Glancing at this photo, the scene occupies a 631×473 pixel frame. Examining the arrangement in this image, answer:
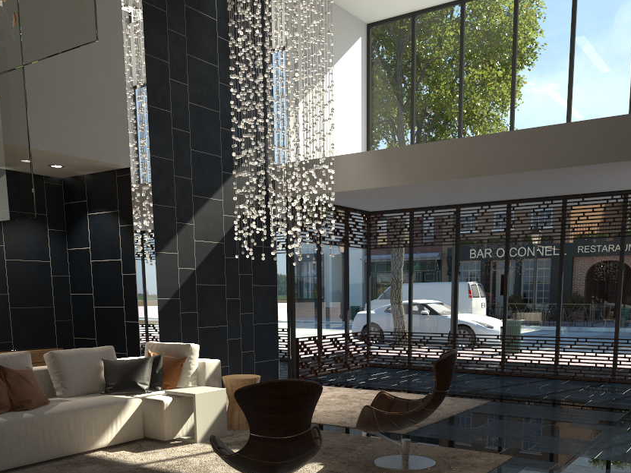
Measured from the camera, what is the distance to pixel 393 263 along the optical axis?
1191cm

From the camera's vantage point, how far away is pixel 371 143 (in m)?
12.4

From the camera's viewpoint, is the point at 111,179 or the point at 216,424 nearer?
the point at 216,424

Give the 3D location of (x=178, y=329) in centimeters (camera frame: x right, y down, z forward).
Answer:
(-175, 116, 838)

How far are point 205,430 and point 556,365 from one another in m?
6.38

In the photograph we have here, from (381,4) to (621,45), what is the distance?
3810 mm

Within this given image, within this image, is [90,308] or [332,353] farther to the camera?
[332,353]

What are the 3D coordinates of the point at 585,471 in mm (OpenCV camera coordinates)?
(2061, 1742, 4667)

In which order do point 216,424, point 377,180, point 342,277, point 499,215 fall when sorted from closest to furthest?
point 216,424 < point 377,180 < point 499,215 < point 342,277

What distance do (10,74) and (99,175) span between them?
5680 millimetres

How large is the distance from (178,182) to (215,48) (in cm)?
191

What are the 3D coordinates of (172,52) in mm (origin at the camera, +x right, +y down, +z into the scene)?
(-1704, -2130, 8757)

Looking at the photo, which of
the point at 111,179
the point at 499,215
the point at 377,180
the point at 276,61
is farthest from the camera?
the point at 499,215

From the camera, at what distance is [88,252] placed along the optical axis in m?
8.47

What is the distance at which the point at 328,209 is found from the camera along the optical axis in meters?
11.1

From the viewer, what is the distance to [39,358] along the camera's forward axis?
7.33m

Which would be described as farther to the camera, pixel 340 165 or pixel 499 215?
pixel 499 215

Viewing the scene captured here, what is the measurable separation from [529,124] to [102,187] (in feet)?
21.0

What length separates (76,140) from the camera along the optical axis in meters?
7.50

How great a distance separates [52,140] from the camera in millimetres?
7269

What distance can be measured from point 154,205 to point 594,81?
6.55 meters

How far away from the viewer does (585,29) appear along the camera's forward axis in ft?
34.0

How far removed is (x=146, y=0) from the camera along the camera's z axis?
8500 millimetres
